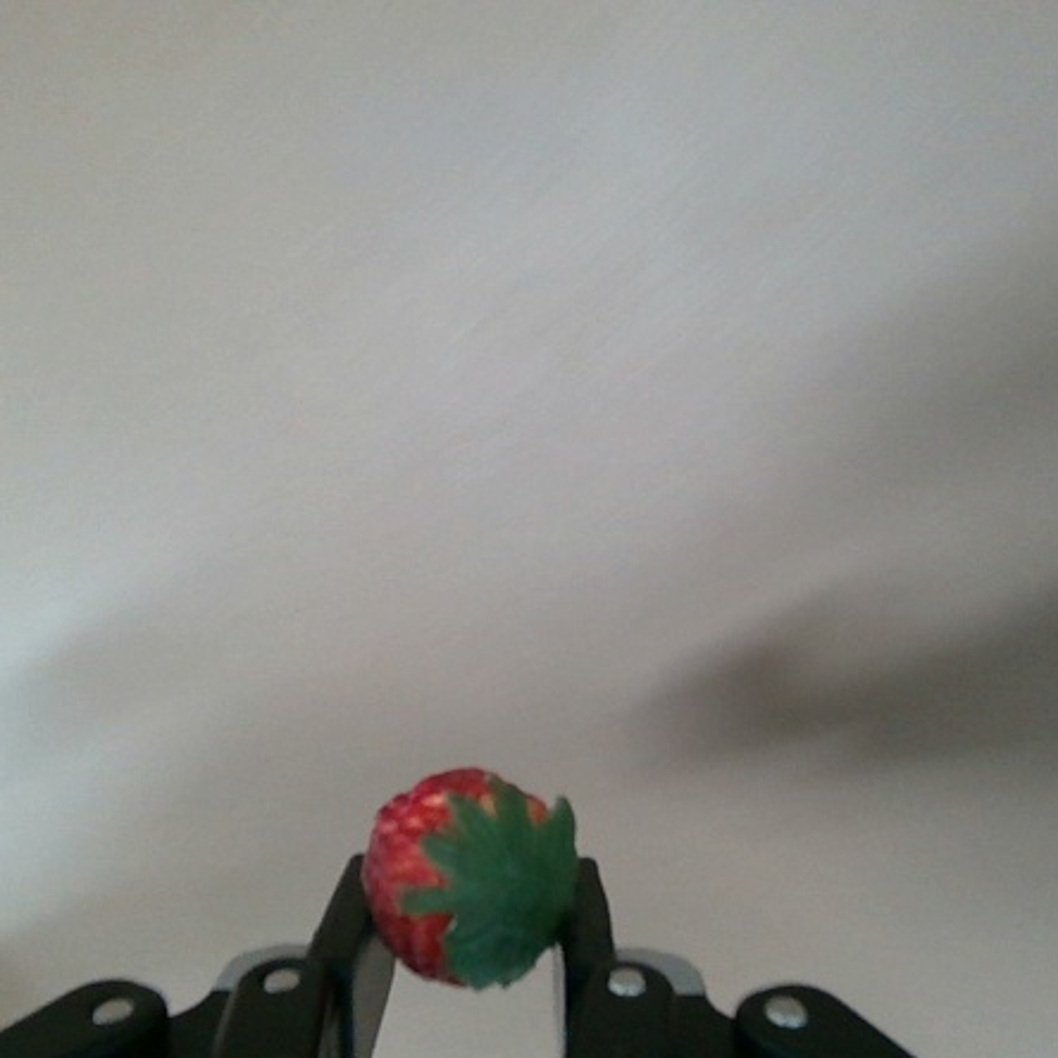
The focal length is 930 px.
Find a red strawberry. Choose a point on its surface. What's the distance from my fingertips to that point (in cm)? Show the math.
Where the fingertips would meet: at (479, 911), depth ≈ 16.4 cm
Red strawberry: at (468, 859), depth ≈ 13.6 cm
Forward = object depth − fingertip depth = 13.6 − 16.4 = -2.8 cm
Right of the fingertips ≈ 0.0 cm
Down from the fingertips ≈ -1.8 cm
Straight-line distance = √(forward² + right² + down²) = √((-2.8)² + 0.0² + (-1.8)²) = 3.3 cm
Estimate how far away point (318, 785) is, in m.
0.287
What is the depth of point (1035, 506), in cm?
18.5
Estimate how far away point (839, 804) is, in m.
0.221
